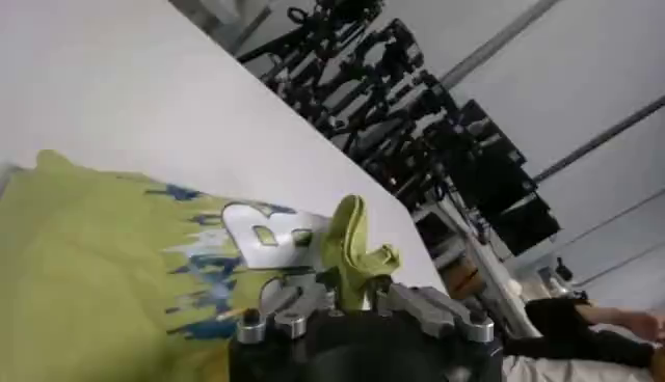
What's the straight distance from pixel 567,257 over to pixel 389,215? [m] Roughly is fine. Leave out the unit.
3.1
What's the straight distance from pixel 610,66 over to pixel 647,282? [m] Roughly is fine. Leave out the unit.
2.0
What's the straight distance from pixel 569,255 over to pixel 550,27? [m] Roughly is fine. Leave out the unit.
2.1
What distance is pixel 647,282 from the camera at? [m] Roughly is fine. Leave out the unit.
2.8
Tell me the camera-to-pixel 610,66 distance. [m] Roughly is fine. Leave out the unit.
2.0
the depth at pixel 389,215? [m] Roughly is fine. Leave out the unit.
0.7
